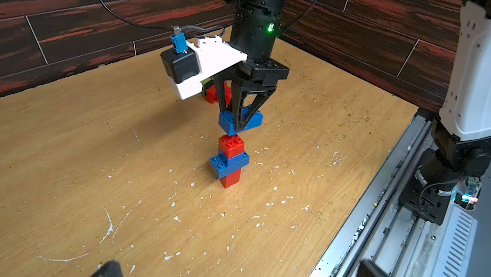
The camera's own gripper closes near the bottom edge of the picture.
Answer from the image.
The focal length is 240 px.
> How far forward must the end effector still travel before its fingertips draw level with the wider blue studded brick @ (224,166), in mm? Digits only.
271
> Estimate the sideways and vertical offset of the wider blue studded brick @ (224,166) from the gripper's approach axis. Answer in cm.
1.6 left; 13.6 down
